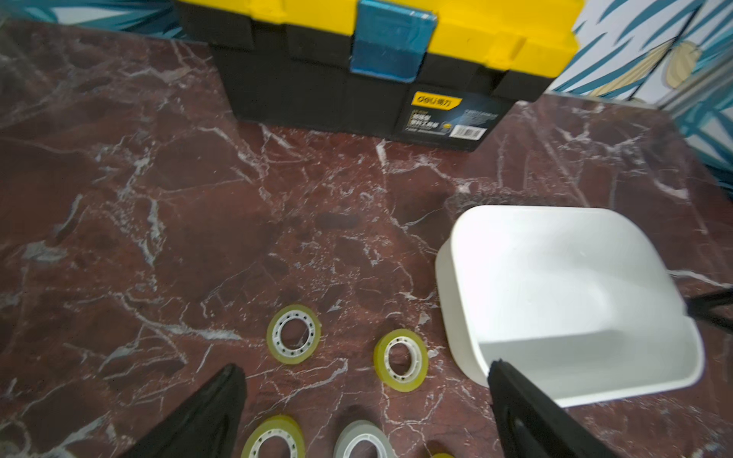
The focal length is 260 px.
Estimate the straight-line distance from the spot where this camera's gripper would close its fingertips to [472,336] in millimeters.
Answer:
142

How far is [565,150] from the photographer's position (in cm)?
42.5

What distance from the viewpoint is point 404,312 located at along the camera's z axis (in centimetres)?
26.7

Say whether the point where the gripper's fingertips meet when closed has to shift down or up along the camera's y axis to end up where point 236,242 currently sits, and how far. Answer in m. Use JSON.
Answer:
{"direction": "up", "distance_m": 0.036}

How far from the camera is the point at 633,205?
405mm

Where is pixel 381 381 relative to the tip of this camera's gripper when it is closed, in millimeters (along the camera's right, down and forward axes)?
(15, 83, 143)

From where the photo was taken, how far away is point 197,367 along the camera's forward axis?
215mm

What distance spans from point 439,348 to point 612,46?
0.592 metres

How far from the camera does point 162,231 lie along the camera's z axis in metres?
0.252

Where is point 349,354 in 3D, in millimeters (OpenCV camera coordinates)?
(-15, 112, 242)

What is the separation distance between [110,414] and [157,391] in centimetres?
3.1

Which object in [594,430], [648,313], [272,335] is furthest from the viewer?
[648,313]

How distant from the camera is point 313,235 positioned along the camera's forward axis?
28.1 cm

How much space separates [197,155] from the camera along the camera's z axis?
0.957ft

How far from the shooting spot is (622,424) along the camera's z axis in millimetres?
265

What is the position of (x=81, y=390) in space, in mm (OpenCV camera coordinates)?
(-217, 116, 195)

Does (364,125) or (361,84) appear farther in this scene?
(364,125)

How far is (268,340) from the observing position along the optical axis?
0.719ft

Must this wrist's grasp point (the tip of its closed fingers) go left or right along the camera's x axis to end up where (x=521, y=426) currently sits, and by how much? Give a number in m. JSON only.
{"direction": "right", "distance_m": 0.047}

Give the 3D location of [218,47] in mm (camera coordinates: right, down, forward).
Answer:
(-134, -153, 233)

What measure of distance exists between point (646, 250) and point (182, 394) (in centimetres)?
47.6

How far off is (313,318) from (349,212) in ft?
0.394

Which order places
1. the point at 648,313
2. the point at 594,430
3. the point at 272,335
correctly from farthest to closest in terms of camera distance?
the point at 648,313
the point at 594,430
the point at 272,335

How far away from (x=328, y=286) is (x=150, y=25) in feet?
1.411

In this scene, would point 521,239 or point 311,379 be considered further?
point 521,239

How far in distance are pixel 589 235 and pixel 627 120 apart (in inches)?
13.88

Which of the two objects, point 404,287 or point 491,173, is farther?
point 491,173
